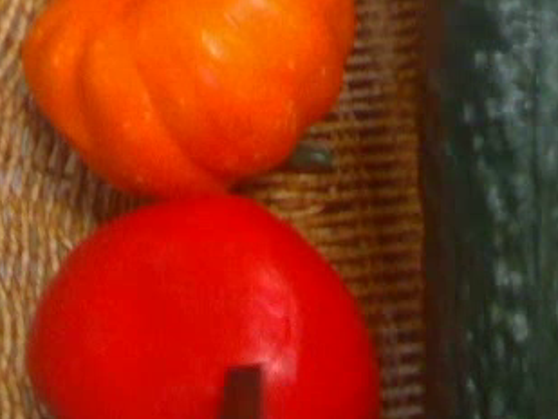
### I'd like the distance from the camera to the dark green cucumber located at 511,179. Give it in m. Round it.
It's about 0.19 m away.

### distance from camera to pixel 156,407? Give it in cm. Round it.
About 21 cm.

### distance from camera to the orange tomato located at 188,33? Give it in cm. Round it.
Roughly 24 cm from the viewpoint.

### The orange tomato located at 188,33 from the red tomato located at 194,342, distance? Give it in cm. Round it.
Approximately 7 cm.

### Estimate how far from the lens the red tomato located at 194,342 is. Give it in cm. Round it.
The camera is 21 cm from the red tomato located at 194,342.

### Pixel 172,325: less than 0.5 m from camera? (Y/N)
Y

